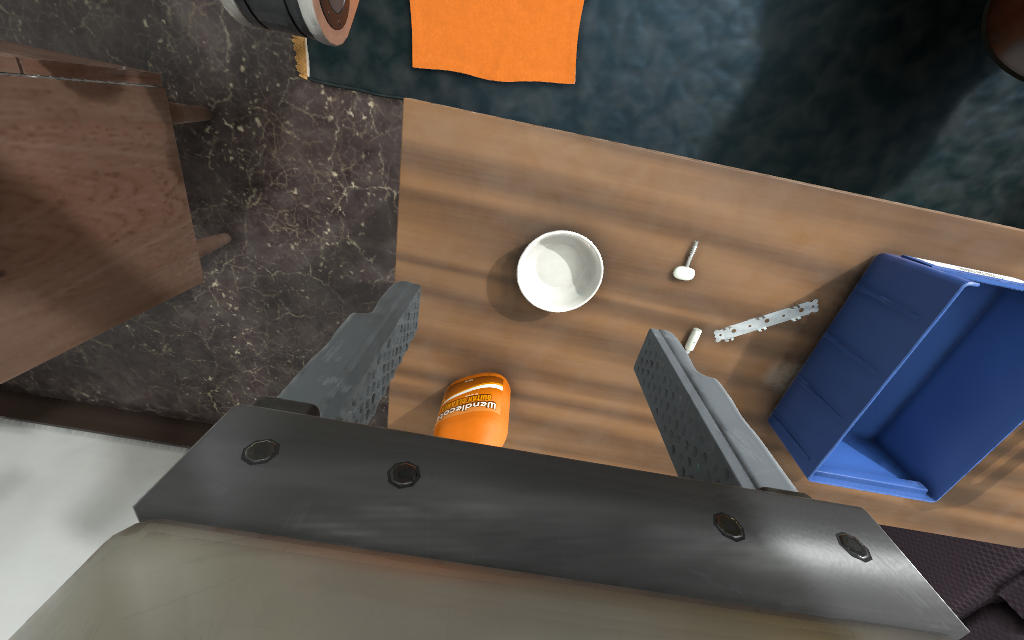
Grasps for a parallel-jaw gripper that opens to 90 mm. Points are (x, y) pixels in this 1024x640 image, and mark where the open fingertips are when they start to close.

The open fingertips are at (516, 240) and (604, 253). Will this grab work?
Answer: Yes

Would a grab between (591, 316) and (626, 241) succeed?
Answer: No

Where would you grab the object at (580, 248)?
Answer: [[515, 246], [604, 254]]

